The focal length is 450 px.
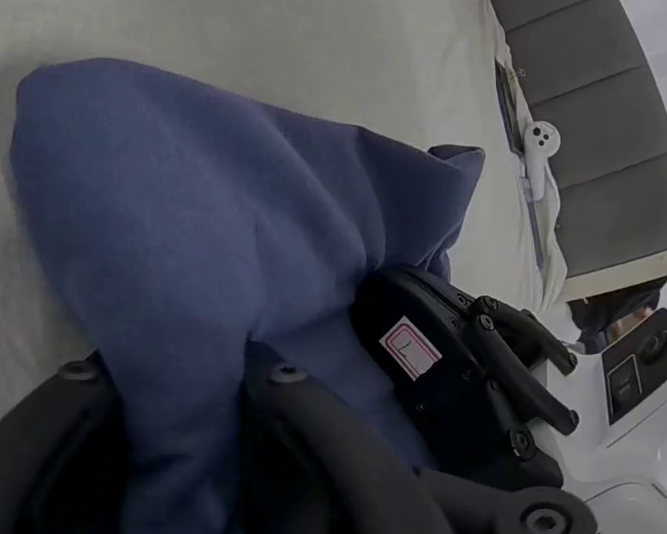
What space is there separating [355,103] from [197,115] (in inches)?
6.16

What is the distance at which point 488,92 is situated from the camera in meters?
0.619

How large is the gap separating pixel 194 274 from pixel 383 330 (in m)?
0.094

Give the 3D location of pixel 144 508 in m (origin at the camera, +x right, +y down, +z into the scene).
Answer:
(-0.037, 0.057, 0.088)

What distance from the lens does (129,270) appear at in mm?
92

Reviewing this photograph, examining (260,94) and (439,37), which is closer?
(260,94)

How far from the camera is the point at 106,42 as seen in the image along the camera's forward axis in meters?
0.110

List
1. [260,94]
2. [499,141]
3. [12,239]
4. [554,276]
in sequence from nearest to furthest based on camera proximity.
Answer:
1. [12,239]
2. [260,94]
3. [499,141]
4. [554,276]

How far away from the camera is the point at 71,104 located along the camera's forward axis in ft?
0.283

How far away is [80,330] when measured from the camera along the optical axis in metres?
0.100

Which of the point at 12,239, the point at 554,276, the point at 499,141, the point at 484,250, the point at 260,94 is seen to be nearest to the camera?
the point at 12,239

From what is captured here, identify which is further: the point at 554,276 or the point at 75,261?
the point at 554,276

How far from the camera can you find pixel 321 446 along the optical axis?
0.077 metres

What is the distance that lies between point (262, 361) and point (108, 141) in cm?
6.3

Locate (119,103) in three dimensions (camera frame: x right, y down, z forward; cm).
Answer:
(-5.1, -3.9, 9.3)

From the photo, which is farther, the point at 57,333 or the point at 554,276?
the point at 554,276

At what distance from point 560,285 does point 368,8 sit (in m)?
0.674

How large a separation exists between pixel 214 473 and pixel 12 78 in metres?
0.110

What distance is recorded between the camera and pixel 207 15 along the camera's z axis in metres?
0.150

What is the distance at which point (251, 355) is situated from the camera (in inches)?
4.21

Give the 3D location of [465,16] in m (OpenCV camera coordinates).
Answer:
(0.228, -0.362, 0.611)

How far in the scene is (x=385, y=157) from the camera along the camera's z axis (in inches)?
6.64

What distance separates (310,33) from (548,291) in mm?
677
